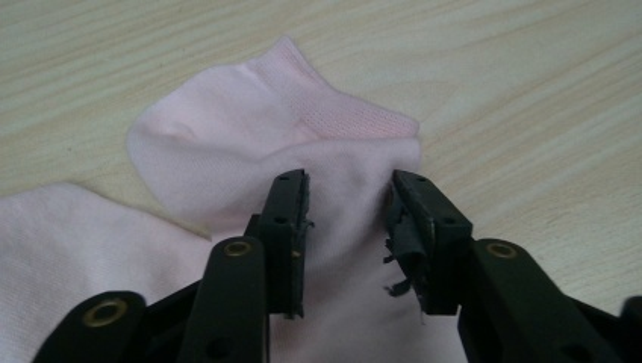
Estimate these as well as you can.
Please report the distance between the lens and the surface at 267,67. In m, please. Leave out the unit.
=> 0.131
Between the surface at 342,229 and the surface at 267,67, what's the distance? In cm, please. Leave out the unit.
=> 7.5
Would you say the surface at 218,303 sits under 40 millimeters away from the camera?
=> nope
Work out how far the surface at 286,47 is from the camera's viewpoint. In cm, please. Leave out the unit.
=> 13.3
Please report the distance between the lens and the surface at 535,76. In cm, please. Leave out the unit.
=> 12.5
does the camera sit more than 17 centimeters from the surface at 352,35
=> nope
